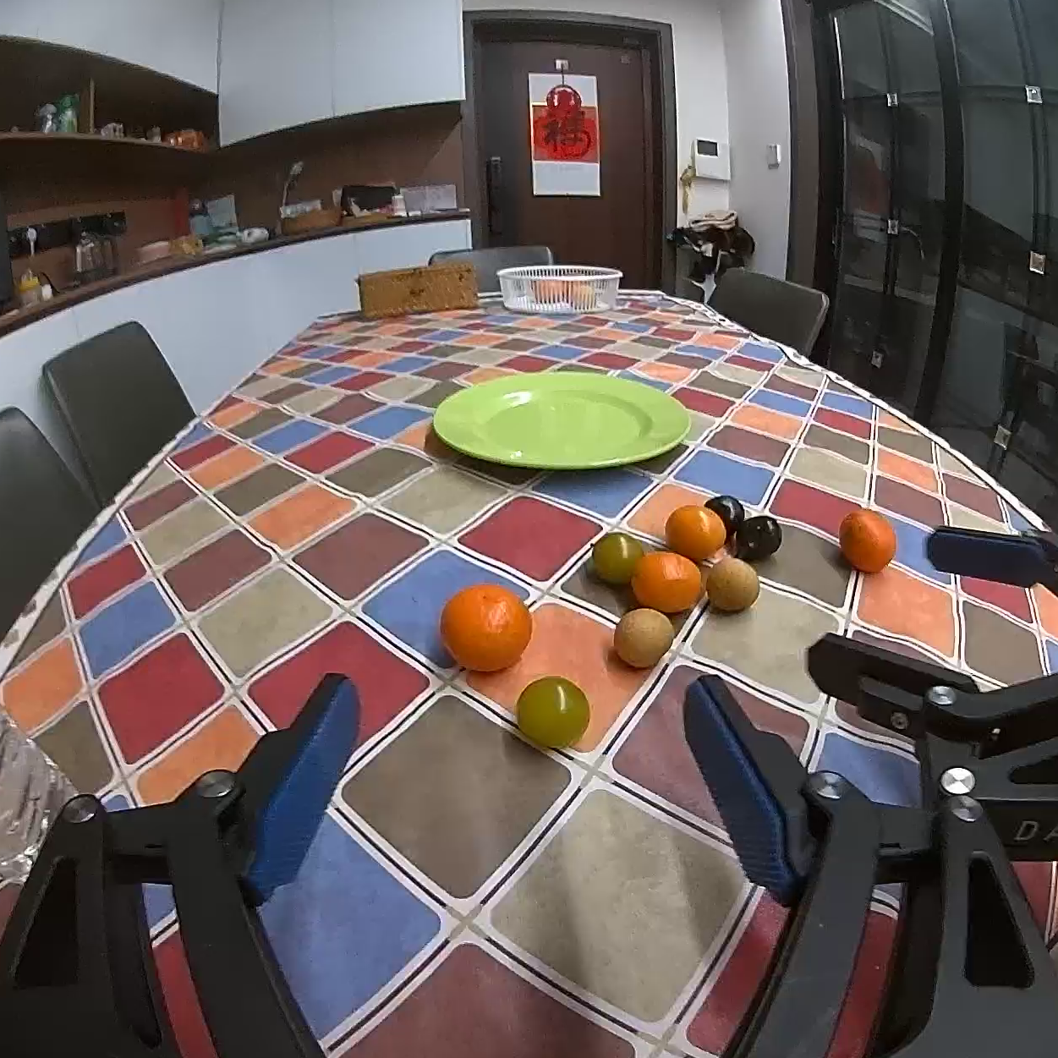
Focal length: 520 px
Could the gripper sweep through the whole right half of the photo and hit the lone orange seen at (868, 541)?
yes
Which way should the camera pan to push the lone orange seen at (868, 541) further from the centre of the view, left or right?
left
